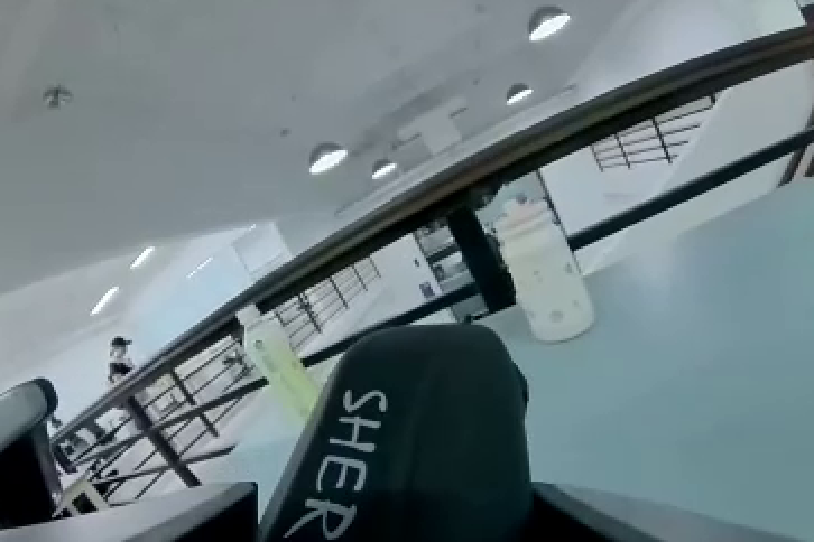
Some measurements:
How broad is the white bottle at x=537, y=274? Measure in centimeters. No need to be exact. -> ~8 cm
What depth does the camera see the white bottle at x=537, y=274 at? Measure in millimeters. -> ~373 mm
